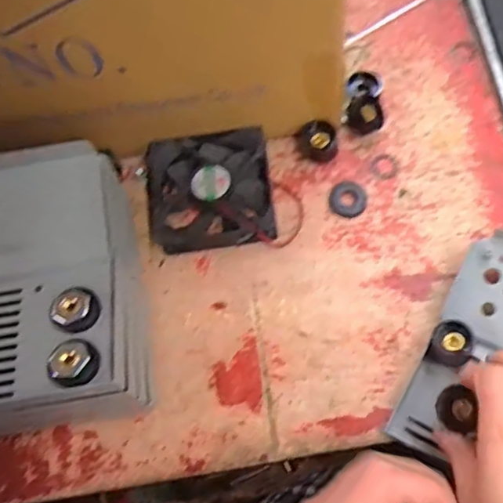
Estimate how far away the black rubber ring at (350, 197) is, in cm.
47.7
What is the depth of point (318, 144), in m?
0.475
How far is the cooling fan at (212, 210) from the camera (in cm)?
47.2
